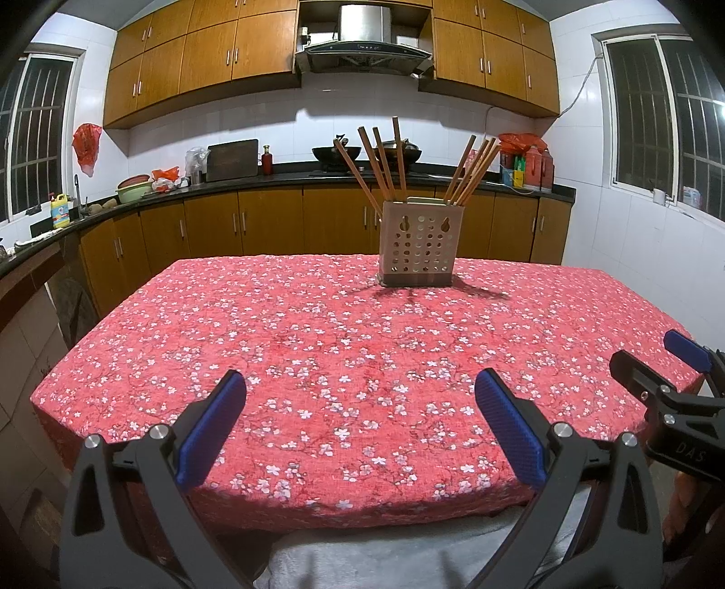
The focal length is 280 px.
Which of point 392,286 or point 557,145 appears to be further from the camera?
point 557,145

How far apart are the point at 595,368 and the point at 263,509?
39.5cm

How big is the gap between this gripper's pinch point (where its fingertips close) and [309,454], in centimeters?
11.1

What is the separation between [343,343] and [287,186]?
1.320 meters

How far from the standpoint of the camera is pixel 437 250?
1.454 feet

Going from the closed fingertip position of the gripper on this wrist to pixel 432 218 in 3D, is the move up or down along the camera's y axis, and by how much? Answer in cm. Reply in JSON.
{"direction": "up", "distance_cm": 15.6}

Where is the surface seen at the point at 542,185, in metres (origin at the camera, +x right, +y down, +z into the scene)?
(1.402, -0.852, 1.702)

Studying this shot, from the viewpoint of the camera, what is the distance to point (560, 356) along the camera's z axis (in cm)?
28.6

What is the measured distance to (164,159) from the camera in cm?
165.8

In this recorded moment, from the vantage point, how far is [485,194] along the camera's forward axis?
151.6 cm

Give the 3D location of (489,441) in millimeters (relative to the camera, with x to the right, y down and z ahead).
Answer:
(107, 122, 192)

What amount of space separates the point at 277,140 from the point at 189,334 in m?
1.906

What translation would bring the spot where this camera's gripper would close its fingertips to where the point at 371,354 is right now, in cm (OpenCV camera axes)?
(1.1, 3.0, 17.3)

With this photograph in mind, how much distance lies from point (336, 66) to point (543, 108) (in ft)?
5.142

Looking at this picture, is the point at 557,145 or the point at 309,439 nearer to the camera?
the point at 309,439

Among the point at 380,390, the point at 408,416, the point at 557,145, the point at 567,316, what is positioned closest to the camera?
the point at 408,416

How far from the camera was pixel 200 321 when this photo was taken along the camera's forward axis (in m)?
0.345

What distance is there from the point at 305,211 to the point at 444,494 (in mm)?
1502

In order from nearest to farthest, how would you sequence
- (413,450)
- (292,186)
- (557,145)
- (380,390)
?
(413,450) → (380,390) → (292,186) → (557,145)

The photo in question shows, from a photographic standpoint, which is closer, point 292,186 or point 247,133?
point 292,186

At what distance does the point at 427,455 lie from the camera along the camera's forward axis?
18.7 cm

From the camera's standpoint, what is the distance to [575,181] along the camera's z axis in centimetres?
149.7

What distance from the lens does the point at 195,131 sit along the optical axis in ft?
5.290

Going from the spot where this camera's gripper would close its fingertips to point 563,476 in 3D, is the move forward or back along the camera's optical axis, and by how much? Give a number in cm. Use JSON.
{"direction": "back", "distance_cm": 8.6}

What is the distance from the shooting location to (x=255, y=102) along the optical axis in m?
1.595

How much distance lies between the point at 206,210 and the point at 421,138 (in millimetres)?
1583

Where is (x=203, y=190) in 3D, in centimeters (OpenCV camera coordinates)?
(-91.9, -61.3, 134.7)
